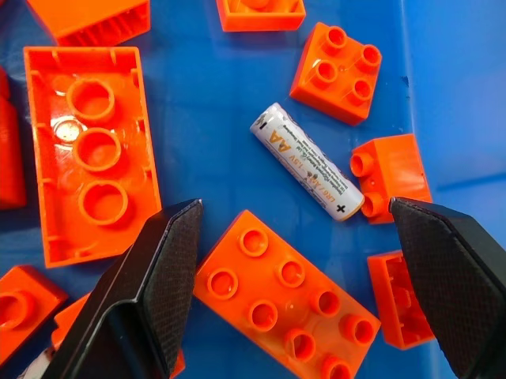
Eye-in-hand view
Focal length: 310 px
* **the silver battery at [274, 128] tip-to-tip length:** 0.05 meters
